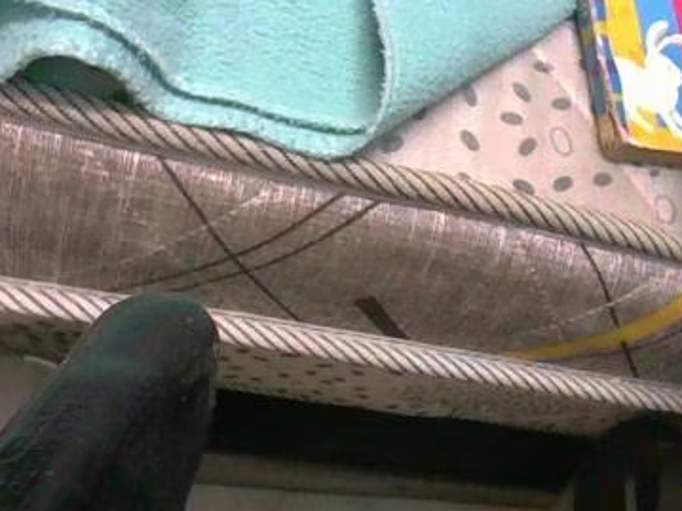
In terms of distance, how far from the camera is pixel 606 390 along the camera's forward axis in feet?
1.003

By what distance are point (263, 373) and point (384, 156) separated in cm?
11.7

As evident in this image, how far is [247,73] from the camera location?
23.0 centimetres

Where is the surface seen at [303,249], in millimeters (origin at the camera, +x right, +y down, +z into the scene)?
(-12, -2, 249)

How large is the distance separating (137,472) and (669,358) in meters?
0.266

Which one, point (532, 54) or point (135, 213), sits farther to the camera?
point (532, 54)

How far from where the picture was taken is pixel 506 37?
0.270 meters

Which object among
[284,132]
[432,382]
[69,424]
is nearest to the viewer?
[69,424]

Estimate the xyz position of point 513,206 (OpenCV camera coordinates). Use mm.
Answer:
(58, -16, 254)

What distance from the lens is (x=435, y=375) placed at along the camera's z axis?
0.972 ft

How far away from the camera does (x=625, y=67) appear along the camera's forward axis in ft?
0.920

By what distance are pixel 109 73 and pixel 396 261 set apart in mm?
103

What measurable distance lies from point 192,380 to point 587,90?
0.768 feet

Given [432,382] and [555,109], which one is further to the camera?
[432,382]

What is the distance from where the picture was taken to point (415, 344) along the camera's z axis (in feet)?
0.937

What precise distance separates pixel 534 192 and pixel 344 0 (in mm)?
89

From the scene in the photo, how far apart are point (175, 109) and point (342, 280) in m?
0.077

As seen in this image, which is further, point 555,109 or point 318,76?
point 555,109

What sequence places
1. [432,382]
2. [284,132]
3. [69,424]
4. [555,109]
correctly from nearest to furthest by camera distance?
[69,424]
[284,132]
[555,109]
[432,382]

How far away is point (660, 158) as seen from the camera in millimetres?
278

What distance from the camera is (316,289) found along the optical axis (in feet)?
0.860

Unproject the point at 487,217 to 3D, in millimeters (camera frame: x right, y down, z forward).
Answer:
(49, -12, 253)

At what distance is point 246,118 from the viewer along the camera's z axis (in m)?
0.228
